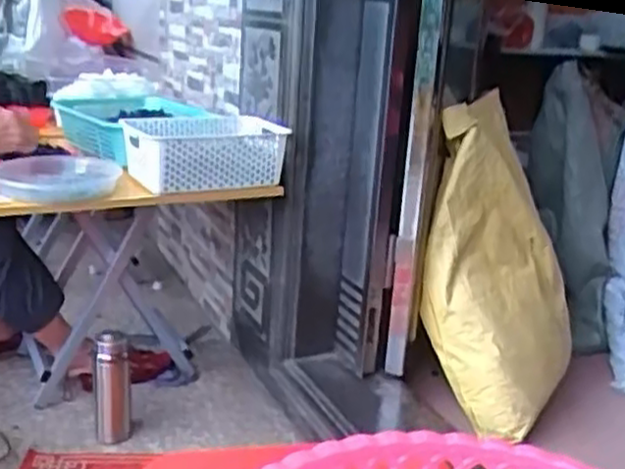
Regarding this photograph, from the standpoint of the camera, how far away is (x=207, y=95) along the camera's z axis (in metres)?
2.028

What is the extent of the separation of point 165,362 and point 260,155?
0.542m

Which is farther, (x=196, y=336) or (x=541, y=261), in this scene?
(x=196, y=336)

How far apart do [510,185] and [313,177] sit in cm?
45.8

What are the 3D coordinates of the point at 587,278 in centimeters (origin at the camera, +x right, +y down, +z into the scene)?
(74.3, 11.8, 211.0)

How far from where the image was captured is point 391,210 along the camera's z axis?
1674 mm

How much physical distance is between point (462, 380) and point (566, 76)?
0.957 m

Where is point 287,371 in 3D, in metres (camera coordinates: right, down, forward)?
(-0.056, 0.311, 1.730)

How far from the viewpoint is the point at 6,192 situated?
50.27 inches

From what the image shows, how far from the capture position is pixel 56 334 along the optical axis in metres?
1.659

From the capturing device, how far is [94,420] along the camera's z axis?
155.1 cm

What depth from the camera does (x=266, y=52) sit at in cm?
188.0

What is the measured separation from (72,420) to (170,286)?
0.719m

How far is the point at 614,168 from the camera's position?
2.068 m

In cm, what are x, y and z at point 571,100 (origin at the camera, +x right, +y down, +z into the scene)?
(68.6, -35.5, 206.5)

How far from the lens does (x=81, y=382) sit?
165.7 centimetres

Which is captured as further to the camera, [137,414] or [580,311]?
[580,311]

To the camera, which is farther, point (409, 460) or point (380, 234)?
point (380, 234)

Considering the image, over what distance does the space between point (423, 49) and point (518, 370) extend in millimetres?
698

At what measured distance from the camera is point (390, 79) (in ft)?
5.539

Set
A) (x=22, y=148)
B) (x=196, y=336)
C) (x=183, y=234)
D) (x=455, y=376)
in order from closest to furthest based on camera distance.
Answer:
1. (x=22, y=148)
2. (x=455, y=376)
3. (x=196, y=336)
4. (x=183, y=234)

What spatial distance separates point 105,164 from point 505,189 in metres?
0.886

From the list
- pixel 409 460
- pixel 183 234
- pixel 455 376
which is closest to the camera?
pixel 409 460
